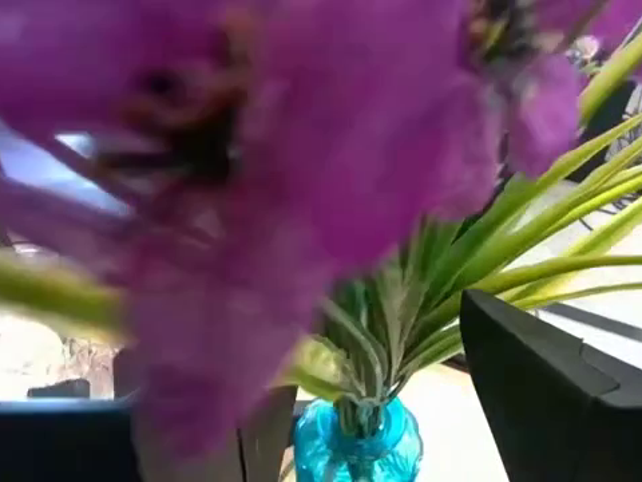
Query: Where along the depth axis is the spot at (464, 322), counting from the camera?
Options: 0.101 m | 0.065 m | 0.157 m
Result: 0.101 m
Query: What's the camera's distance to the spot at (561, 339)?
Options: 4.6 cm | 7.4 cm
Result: 7.4 cm
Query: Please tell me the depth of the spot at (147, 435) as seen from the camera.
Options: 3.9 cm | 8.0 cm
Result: 3.9 cm
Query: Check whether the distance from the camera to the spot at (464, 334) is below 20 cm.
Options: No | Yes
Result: Yes
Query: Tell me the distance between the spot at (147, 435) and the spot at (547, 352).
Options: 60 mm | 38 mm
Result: 60 mm
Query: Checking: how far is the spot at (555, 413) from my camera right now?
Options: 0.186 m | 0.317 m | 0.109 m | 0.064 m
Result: 0.064 m
